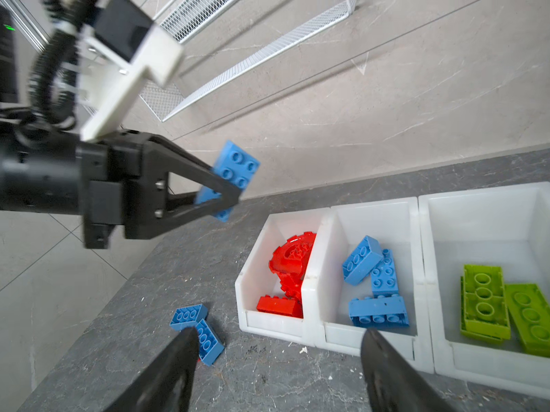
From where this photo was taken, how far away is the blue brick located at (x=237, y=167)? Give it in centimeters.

The blue brick located at (x=237, y=167) sits about 20.5 cm away.

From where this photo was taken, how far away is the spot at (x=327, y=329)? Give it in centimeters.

The spot at (x=327, y=329) sits about 26.6 cm away.

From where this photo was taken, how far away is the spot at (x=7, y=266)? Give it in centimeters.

The spot at (x=7, y=266) sits about 56.3 cm away.

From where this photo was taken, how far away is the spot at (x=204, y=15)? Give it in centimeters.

The spot at (x=204, y=15) sits about 45.4 cm away.

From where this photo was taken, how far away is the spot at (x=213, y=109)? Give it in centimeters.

The spot at (x=213, y=109) sits about 60.1 cm away.

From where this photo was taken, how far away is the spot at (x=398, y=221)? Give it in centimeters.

The spot at (x=398, y=221) sits about 31.9 cm away.

